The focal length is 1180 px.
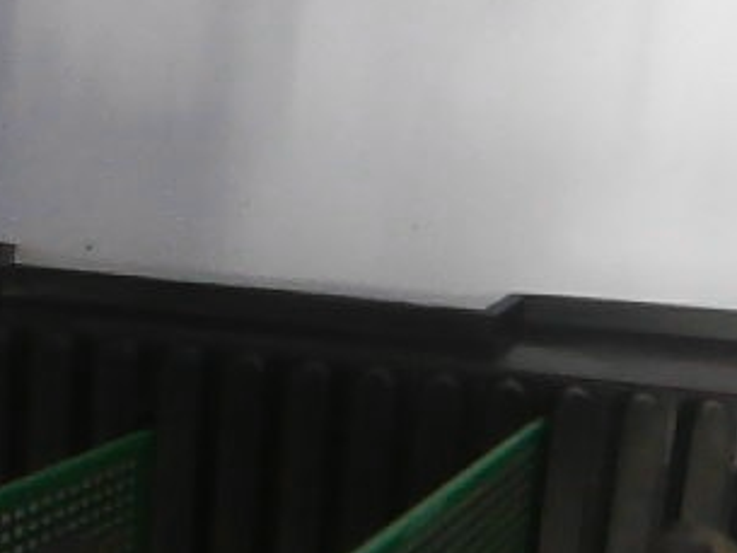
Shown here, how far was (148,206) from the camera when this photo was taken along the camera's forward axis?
0.205m

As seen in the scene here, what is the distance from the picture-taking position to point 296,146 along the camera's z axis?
20.2 cm

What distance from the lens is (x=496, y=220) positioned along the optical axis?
200mm

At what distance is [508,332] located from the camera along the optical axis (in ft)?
0.619

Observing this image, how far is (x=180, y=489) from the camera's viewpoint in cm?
17.1

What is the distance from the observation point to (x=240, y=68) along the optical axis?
202 millimetres

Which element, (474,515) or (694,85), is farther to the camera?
(694,85)

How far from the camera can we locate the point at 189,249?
8.06 inches

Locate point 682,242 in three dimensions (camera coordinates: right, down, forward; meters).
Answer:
(0.052, -0.006, 0.197)

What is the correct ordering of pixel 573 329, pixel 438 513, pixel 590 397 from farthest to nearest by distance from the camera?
pixel 573 329 → pixel 590 397 → pixel 438 513

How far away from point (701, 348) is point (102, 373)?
93 mm

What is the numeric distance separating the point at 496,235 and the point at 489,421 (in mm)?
43

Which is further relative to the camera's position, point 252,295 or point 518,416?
point 252,295

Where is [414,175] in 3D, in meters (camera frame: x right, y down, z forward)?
(0.008, -0.017, 0.200)

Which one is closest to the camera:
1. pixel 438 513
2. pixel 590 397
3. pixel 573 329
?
pixel 438 513

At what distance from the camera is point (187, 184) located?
0.204 m

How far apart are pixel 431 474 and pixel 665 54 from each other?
0.264 feet

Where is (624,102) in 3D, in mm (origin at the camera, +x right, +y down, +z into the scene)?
(42, -28, 196)

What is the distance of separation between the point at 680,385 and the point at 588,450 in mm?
16

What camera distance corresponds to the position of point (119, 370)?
6.73 inches

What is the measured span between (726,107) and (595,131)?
0.83 inches

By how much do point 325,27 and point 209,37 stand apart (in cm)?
2.0

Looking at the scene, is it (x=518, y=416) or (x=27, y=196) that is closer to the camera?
(x=518, y=416)
